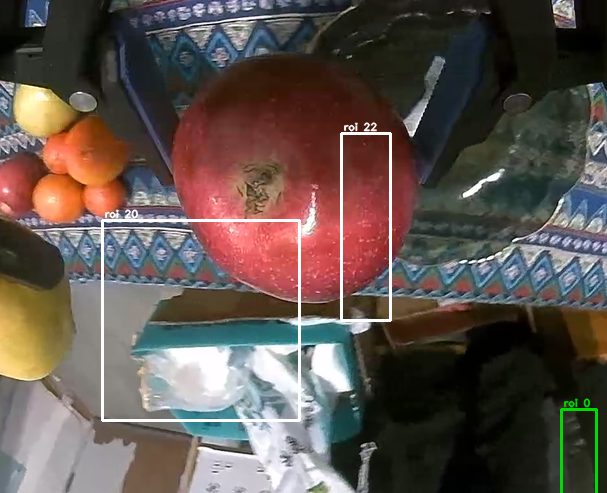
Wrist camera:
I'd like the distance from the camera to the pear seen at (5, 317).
It's 4.6 inches away.
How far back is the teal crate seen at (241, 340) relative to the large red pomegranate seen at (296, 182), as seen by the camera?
18.1 inches behind.
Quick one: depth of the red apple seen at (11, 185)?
Roughly 13.6 inches from the viewpoint.
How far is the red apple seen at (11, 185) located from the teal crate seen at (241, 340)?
14.4 inches
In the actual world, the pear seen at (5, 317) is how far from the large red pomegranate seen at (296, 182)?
Roughly 4.9 inches in a straight line.
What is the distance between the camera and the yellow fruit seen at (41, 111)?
Close to 11.3 inches.
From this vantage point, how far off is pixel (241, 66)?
Estimated at 3.6 inches.
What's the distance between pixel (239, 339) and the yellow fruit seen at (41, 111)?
Roughly 15.5 inches.
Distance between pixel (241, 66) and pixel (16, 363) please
I get 5.7 inches.
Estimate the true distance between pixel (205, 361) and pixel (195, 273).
8.8 inches or so.
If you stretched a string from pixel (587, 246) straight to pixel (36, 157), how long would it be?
Close to 24.6 inches.
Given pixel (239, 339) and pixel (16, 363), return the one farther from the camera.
Pixel (239, 339) is farther.
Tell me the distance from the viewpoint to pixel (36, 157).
Maybe 15.0 inches.
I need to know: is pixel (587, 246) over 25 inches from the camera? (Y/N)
N.
